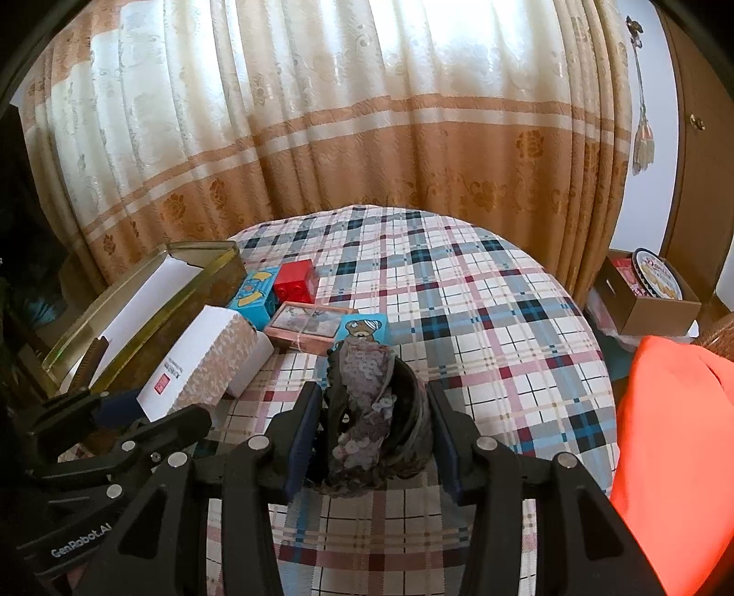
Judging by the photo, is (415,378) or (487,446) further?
(415,378)

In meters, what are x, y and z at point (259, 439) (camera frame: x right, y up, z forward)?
(-0.034, -0.038, 0.076)

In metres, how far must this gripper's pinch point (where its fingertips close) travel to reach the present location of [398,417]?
0.03

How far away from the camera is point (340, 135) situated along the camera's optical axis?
0.49 meters

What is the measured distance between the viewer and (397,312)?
0.778 ft

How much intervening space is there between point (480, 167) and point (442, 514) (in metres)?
0.68

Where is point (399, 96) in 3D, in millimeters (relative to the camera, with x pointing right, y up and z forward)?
(60, 453, 451)

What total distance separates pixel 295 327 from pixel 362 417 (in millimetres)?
137

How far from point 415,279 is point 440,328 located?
7.0 cm

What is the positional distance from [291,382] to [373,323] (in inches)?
2.98

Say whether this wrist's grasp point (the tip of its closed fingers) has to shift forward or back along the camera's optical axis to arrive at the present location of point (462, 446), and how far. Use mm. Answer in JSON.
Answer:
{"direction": "back", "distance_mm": 53}

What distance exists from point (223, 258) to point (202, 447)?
20.2 cm

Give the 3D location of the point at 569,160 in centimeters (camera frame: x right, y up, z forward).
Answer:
(45.3, 35.3, 45.0)

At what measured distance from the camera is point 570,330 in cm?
17.5

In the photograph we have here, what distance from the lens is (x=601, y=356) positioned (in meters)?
0.15

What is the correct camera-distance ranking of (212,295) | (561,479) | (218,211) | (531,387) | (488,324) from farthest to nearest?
(218,211) > (212,295) > (488,324) > (531,387) > (561,479)

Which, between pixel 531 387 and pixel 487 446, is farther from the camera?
pixel 531 387

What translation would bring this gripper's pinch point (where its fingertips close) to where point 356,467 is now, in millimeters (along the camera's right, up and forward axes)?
(-6, -17, -40)

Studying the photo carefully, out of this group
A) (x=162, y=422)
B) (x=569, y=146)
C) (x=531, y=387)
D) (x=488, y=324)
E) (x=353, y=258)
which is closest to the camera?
(x=162, y=422)

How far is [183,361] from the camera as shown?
123mm

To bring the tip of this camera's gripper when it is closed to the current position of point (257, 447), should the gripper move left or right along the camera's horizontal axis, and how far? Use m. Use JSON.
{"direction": "left", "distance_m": 0.035}

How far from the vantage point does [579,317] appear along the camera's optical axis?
183mm

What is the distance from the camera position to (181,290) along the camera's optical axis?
0.23 meters

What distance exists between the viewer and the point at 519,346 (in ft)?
0.59

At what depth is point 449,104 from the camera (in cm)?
47.9

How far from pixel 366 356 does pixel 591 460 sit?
138mm

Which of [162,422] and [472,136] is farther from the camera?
[472,136]
